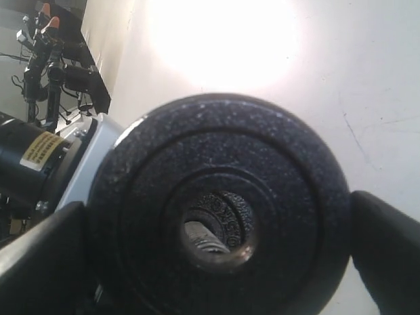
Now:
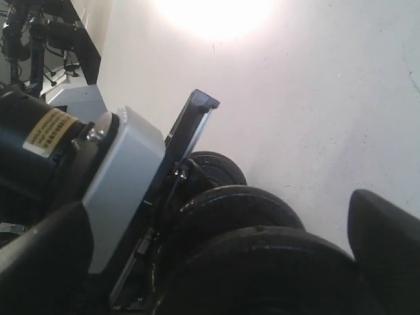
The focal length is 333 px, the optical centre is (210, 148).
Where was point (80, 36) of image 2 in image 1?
[94, 79]
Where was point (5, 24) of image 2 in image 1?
[27, 68]
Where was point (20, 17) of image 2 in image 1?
[40, 62]
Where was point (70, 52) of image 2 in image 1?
[84, 94]
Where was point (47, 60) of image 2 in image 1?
[63, 101]
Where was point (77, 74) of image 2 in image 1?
[90, 114]
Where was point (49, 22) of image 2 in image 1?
[66, 66]
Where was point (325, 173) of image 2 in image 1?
hidden
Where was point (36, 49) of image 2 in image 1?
[53, 90]
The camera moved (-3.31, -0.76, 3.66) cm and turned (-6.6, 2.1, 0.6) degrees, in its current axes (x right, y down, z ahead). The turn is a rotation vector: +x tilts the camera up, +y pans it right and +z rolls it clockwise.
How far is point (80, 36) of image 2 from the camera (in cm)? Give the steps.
Match in image 1: (94, 79)
Lens distortion: small
Without the rotation = (94, 79) rotated by (6.6, -2.1, -0.6) degrees = (75, 38)
Shift in x = 75 - 80 = -5 px, too small to triangulate
Depth by eye ≈ 125.8 cm
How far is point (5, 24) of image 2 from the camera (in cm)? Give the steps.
Match in image 1: (27, 68)
Lens distortion: small
Without the rotation = (27, 68) rotated by (6.6, -2.1, -0.6) degrees = (3, 26)
Shift in x = 3 - 5 = -2 px, too small to triangulate
Depth by eye ≈ 129.6 cm
